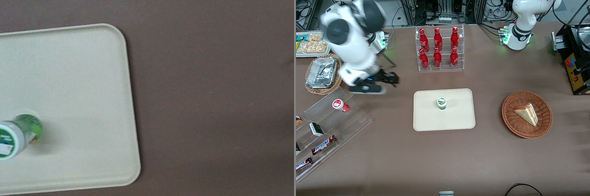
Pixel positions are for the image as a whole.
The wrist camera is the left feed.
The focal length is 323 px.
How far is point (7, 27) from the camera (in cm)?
50.8
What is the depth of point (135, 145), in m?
0.540
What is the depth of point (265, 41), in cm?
51.1
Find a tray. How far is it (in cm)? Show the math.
Position in the image: (79, 79)
Opposite edges: (14, 32), (29, 192)
Size in the image = sqrt((29 - 14)^2 + (192 - 32)^2) = 161 px
Real size: about 27.2 cm
Distance = focal length * real size / size in the image = 323 * 27.2 / 161 = 54.6 cm
